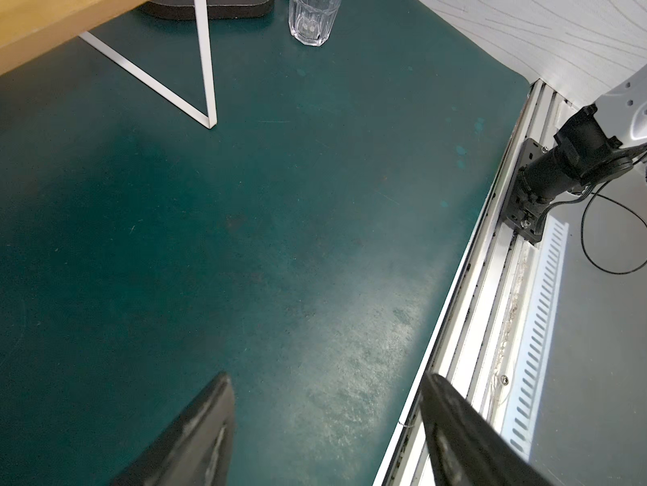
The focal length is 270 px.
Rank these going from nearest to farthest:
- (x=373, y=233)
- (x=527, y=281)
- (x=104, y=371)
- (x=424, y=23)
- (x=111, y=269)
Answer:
1. (x=104, y=371)
2. (x=111, y=269)
3. (x=373, y=233)
4. (x=527, y=281)
5. (x=424, y=23)

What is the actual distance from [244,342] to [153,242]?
0.426 feet

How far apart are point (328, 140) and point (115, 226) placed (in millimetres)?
264

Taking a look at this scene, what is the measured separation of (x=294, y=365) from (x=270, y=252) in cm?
11.2

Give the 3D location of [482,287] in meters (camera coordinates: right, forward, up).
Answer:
(0.212, 0.358, -0.055)

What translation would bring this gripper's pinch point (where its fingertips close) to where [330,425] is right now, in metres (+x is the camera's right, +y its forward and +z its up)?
(0.004, 0.167, -0.114)

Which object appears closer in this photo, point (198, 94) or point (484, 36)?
point (198, 94)

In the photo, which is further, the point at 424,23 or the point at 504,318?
the point at 424,23

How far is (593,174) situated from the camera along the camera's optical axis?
0.339 metres

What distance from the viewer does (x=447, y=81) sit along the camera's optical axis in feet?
1.606

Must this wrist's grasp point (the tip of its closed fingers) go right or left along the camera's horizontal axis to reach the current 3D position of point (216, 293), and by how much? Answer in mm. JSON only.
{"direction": "left", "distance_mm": 110}

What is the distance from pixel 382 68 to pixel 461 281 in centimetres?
35.1

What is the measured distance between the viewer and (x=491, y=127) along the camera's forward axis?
47.6 centimetres

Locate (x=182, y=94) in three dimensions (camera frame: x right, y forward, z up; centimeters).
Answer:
(-17.6, 34.0, 17.3)

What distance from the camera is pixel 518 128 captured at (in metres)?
0.504

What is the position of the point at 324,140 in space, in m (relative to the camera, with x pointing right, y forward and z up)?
(0.002, 0.373, 0.133)

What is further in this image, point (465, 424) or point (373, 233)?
point (373, 233)

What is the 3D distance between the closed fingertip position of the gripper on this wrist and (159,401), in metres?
0.214

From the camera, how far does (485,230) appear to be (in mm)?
394

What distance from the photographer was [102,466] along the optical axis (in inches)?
8.54

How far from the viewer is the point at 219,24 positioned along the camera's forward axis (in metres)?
0.393

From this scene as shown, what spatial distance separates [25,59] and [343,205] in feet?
0.909

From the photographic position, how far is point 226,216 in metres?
0.305

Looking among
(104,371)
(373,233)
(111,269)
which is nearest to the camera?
(104,371)

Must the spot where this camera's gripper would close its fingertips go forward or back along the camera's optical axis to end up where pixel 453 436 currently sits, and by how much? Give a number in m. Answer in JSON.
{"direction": "back", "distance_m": 0.019}

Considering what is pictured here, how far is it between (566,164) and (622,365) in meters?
0.277

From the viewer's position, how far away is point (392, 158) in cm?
39.4
